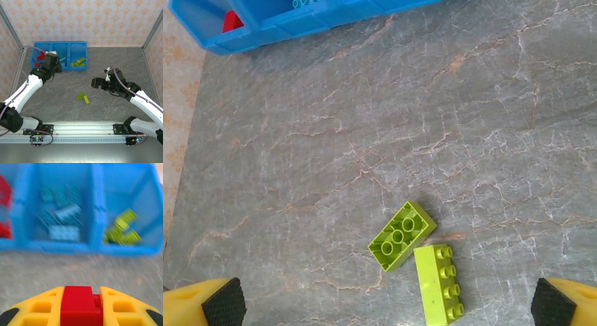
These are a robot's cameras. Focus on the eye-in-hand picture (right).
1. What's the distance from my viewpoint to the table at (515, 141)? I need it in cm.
27.8 centimeters
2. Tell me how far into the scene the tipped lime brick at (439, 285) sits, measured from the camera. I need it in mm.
263 millimeters
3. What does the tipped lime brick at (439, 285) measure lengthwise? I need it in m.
0.063 meters
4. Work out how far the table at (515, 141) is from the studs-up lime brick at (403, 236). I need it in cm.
13.1 centimeters
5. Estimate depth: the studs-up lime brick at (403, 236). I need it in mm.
300 millimeters
